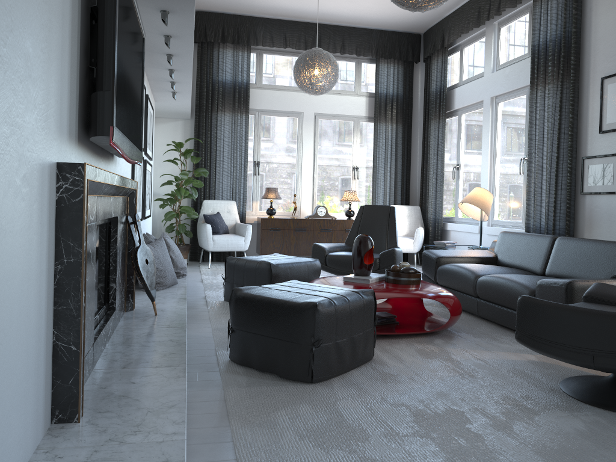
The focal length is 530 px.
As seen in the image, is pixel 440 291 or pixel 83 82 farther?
pixel 440 291

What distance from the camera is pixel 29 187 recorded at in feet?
4.22

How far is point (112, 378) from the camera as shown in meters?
1.97

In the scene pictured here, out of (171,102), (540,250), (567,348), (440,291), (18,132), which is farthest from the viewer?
(171,102)

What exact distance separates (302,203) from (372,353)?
15.7ft

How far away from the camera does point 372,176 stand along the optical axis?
7551mm

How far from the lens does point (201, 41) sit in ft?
23.1

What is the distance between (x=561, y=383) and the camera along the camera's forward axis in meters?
2.45

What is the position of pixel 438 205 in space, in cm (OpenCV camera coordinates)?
(173, -6, 706)

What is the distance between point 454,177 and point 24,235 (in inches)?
241

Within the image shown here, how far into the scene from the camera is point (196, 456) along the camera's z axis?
67.0 inches

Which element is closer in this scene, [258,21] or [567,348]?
[567,348]

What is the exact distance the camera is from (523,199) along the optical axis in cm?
550

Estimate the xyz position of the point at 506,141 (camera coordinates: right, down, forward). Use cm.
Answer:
(219, -75, 586)

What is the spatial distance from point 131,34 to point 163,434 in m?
1.66

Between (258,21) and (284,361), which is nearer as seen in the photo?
(284,361)

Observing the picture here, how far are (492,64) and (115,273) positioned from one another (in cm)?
499

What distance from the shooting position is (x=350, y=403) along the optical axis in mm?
2176

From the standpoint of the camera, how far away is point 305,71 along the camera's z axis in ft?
18.8

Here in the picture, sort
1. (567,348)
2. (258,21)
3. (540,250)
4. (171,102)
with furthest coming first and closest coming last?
(258,21), (171,102), (540,250), (567,348)

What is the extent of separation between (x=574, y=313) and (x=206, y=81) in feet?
19.2

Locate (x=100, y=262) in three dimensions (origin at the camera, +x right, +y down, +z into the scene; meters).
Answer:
(-0.96, 0.24, 2.45)

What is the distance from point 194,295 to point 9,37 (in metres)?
3.66
